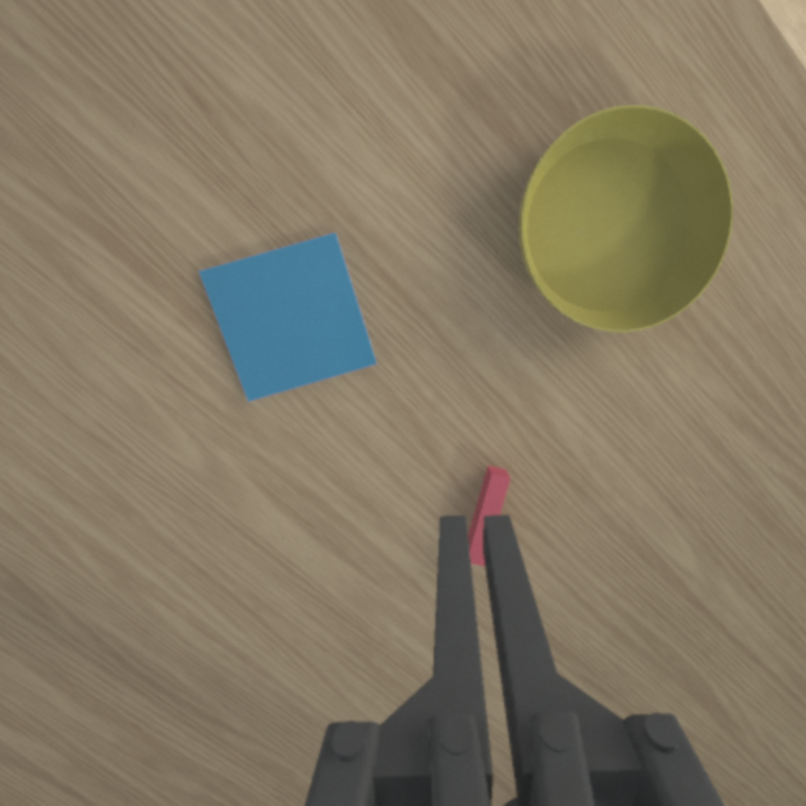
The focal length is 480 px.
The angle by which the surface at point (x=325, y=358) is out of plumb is 90°.
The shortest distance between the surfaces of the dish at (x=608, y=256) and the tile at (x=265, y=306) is 10.2 centimetres.
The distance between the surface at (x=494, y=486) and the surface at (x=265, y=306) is 18.3 centimetres.
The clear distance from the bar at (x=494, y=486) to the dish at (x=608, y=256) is 10.8 centimetres.
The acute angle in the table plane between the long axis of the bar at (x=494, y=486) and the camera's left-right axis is 77°.
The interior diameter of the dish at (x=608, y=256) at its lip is 12.2 centimetres.
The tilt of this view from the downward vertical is 16°.
